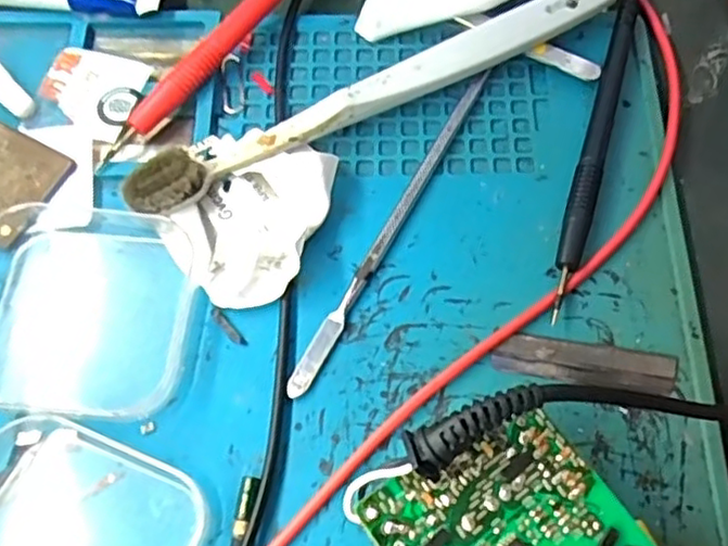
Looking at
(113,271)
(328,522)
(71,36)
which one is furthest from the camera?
(71,36)

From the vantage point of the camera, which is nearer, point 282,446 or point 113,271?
point 282,446

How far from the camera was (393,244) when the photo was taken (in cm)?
23.2

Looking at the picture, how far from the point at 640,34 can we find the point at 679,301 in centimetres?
10.6

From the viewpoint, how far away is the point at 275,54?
264 mm

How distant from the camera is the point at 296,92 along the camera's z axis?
0.258m

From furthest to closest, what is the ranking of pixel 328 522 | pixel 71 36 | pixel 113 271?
pixel 71 36 → pixel 113 271 → pixel 328 522

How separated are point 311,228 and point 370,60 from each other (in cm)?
7.5

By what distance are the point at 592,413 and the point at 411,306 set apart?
65mm

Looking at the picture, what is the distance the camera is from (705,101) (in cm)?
24.6

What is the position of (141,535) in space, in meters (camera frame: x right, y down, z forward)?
(-0.062, 0.074, 0.202)

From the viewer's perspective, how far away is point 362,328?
0.729 ft

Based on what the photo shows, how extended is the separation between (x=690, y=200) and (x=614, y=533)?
12.2 centimetres

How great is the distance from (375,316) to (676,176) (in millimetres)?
117

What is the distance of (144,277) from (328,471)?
3.39 inches

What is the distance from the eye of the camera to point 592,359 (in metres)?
0.211

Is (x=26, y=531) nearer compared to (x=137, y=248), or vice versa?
(x=26, y=531)

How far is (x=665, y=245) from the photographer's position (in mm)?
224

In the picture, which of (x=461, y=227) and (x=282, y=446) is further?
(x=461, y=227)

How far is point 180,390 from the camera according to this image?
8.62 inches

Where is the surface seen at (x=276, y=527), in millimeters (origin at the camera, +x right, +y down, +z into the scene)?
(-25, 72, 201)

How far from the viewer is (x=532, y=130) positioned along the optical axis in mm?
245

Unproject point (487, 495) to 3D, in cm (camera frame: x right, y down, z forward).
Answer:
(3.2, 5.7, 17.6)
